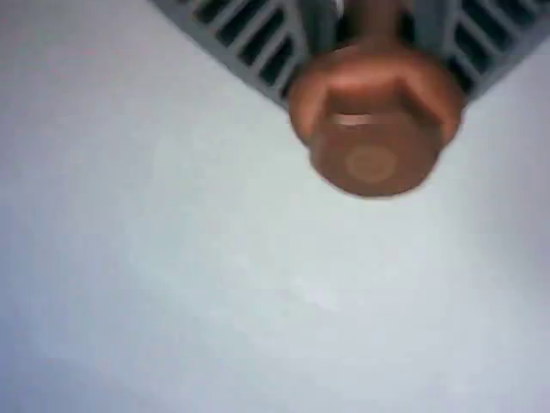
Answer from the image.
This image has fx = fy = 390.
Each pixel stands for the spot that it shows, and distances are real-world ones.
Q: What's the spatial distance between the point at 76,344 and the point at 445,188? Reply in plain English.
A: It's about 22.5 cm.
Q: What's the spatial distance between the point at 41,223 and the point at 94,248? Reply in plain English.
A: It's about 2.9 cm.
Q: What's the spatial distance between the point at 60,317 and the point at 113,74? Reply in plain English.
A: It's about 14.5 cm.
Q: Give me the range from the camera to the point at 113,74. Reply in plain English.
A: Around 17.1 cm.
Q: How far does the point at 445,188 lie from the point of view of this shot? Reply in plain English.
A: Its depth is about 18.5 cm.
